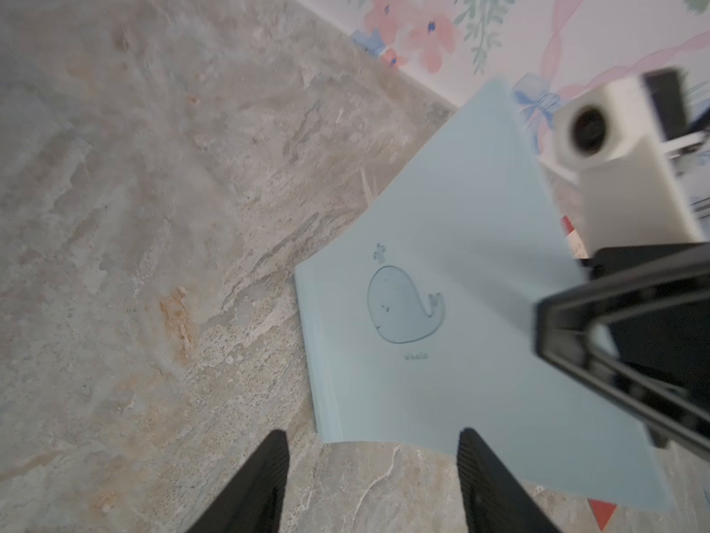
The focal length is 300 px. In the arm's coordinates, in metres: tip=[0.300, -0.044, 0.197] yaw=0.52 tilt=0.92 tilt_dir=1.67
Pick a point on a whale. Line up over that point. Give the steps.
Whale: pixel (400, 306)
Going straight down, the gripper lands at: (267, 406)
Error right in the picture ≈ 0.043 m
Error up in the picture ≈ 0.056 m
Picture right, in the arm's axes = (cos(yaw), sin(yaw)) = (cos(0.52), sin(0.52)) = (0.868, 0.497)
Picture up, in the arm's axes = (-sin(yaw), cos(yaw)) = (-0.497, 0.868)
Move = error right * picture right + error up * picture up = 0.043 * (0.868, 0.497) + 0.056 * (-0.497, 0.868) = (0.009, 0.070) m
Goal = tip + move = (0.300, -0.044) + (0.009, 0.070) = (0.309, 0.026) m
Distance to move = sqrt(0.009^2 + 0.070^2) = 0.071 m
Lined up already (within 0.02 m)? 0.071 >= 0.02, so no
